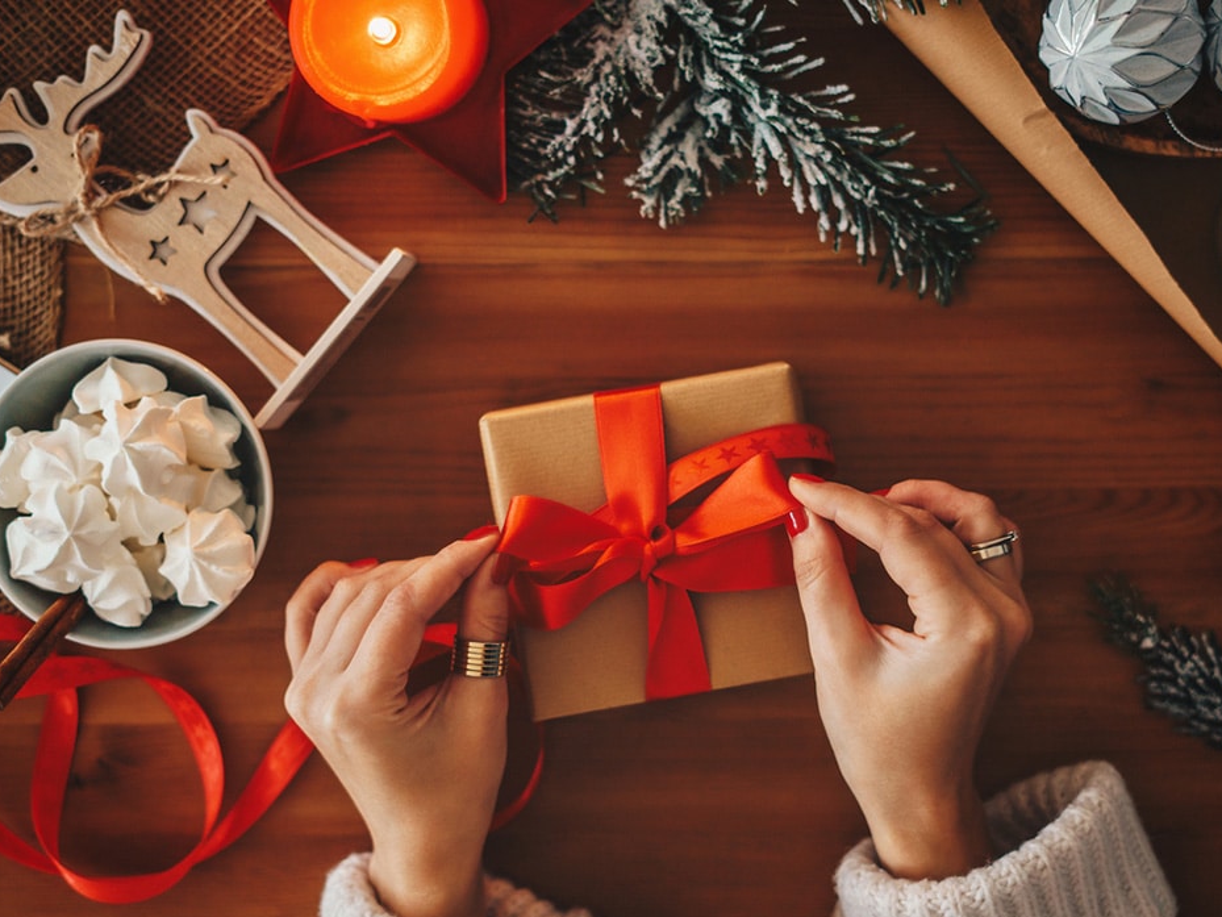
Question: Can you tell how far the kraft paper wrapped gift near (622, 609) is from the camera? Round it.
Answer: 46cm.

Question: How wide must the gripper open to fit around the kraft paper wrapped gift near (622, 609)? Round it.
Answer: 12cm.

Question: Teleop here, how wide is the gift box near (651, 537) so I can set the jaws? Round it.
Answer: 14cm.

